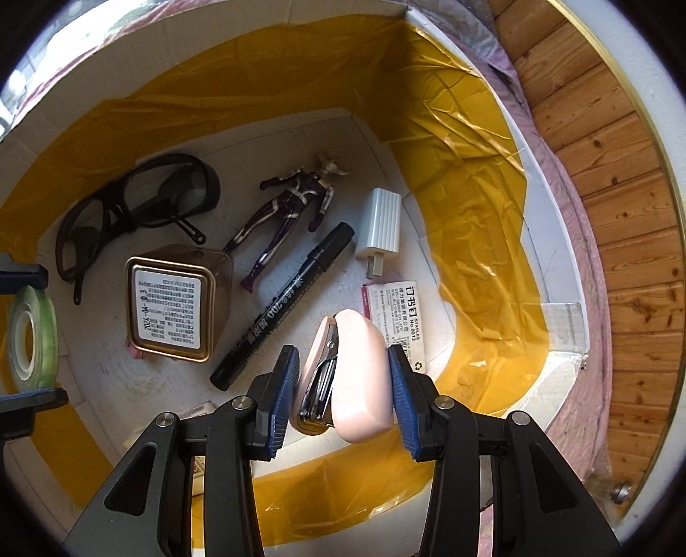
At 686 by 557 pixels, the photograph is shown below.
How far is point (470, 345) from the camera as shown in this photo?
0.177 metres

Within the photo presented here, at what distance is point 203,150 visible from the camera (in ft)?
0.503

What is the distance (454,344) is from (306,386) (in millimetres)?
134

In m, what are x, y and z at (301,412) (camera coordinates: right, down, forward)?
(-0.016, 0.055, 0.103)

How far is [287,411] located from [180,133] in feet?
0.558

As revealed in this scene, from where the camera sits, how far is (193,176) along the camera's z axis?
0.153 metres

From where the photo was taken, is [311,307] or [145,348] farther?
[311,307]

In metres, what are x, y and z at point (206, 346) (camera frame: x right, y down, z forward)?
(-0.062, 0.029, 0.109)

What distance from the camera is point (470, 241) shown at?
5.93 inches

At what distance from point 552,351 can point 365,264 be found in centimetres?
13.7

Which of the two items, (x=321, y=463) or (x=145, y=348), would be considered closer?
(x=145, y=348)

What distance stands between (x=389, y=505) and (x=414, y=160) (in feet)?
0.644

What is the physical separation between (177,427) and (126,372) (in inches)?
4.77

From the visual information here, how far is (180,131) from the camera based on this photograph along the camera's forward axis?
12.5 cm

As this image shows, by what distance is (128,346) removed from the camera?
5.31 inches

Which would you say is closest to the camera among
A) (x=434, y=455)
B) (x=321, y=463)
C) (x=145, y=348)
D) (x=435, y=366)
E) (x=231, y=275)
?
(x=434, y=455)

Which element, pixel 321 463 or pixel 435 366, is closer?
pixel 321 463

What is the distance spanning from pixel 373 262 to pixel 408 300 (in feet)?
0.118

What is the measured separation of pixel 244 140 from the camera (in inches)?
6.54

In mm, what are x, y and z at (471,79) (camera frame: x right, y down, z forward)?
(66, -103, 90)

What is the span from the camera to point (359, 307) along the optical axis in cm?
18.2

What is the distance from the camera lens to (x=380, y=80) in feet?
0.462

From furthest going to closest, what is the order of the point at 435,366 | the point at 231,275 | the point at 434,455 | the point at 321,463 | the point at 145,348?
the point at 435,366, the point at 231,275, the point at 321,463, the point at 145,348, the point at 434,455
